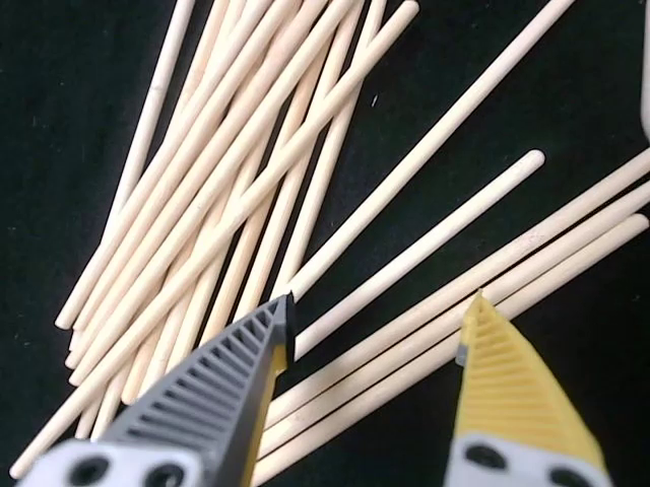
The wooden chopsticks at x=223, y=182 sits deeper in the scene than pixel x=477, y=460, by 76 mm.
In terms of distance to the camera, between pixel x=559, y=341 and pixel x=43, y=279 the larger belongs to pixel x=43, y=279.
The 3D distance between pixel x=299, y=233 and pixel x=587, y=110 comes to 99 mm.
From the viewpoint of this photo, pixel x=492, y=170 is 146 mm away.
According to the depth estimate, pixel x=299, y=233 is 149 mm from the camera.
